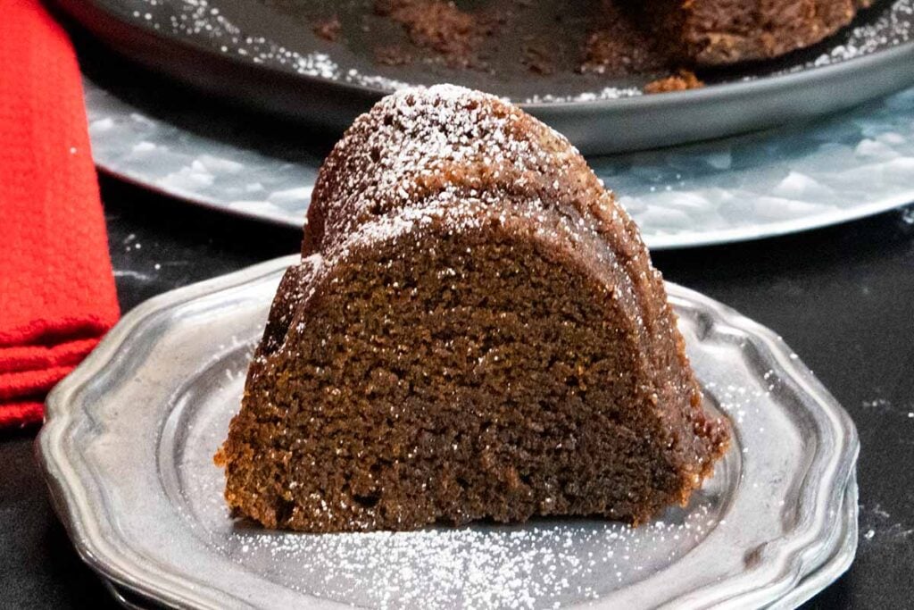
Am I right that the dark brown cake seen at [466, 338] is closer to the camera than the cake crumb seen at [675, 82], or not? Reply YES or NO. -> YES
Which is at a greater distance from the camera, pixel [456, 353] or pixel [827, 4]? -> Pixel [827, 4]
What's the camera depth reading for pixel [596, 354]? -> 333 millimeters
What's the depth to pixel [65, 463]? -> 328 millimeters
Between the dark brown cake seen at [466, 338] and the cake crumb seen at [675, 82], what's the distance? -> 185 millimeters
